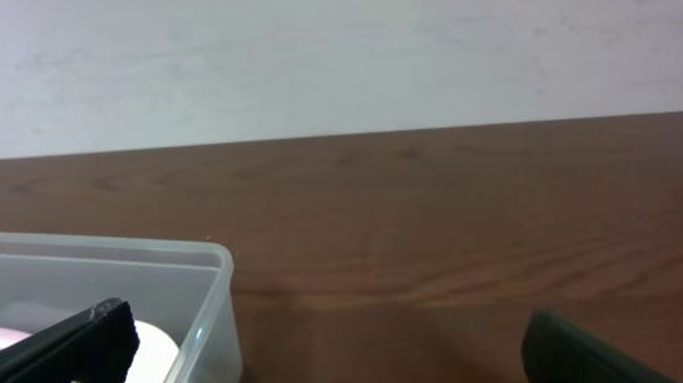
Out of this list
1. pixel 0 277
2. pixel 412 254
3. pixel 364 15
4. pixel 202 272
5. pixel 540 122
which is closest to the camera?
pixel 202 272

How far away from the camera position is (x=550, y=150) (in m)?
0.528

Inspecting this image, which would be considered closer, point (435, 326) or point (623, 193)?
point (435, 326)

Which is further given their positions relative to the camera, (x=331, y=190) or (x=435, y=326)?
(x=331, y=190)

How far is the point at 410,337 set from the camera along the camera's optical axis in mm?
296

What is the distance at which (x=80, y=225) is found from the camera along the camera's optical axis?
443 mm

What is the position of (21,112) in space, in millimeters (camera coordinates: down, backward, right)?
(-116, -568, -467)

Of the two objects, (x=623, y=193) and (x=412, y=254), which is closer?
(x=412, y=254)

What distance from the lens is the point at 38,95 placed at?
55.7cm

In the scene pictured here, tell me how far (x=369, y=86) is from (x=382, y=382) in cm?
40.7

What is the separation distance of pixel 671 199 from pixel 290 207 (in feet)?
1.288

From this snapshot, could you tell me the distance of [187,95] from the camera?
56.6cm

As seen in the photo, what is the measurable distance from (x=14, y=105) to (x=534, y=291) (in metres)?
0.700

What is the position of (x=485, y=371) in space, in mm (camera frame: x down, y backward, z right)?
(118, -270, 94)

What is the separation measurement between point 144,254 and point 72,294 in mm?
80

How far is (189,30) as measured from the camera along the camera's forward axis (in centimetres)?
52.0

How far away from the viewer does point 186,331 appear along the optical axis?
264mm

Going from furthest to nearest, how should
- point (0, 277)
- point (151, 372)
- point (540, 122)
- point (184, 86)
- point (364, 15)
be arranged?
point (540, 122) > point (184, 86) > point (364, 15) > point (0, 277) > point (151, 372)

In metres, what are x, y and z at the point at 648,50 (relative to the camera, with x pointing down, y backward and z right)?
(-0.190, -0.561, 0.414)

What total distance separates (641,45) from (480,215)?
1.210ft

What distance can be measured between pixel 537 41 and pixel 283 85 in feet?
1.130

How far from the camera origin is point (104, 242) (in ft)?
0.821

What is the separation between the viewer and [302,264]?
36.9 centimetres
